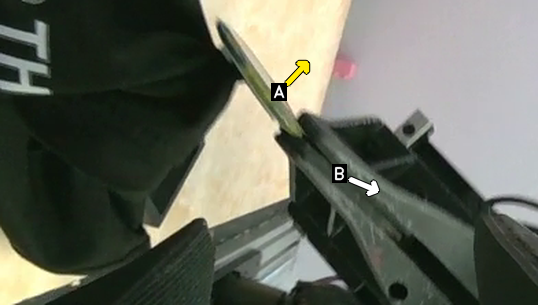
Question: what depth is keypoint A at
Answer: 67.1 centimeters.

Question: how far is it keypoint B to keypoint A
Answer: 47.5 centimeters.

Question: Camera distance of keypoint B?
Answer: 21.1 centimeters.

